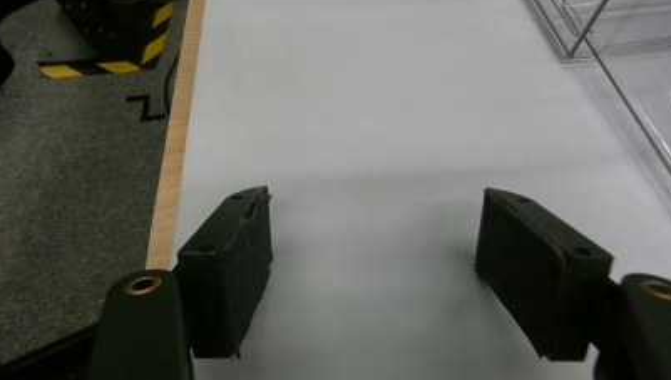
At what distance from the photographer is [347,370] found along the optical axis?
95 mm

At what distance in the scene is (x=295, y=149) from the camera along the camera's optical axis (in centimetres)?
13.0

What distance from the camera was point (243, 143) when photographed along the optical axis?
13.2cm

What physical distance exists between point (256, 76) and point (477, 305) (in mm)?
116

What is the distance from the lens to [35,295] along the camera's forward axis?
63.2cm

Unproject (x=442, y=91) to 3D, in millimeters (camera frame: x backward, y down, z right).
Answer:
(-141, -38, 42)

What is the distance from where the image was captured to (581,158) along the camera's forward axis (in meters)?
0.125

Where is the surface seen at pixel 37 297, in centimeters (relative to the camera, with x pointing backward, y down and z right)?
(-63.1, 18.6, -51.8)

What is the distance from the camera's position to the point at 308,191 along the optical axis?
0.121 metres

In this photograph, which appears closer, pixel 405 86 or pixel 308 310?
pixel 308 310

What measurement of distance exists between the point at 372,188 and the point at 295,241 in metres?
0.031

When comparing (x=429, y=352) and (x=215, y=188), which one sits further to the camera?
(x=215, y=188)

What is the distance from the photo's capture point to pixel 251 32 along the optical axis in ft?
0.527

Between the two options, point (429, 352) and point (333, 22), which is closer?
point (429, 352)

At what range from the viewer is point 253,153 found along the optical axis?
13.0cm

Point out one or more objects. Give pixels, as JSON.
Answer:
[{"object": "clear box", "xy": [630, 84]}]

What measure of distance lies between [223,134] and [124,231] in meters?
0.663

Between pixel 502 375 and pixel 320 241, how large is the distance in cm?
6.1
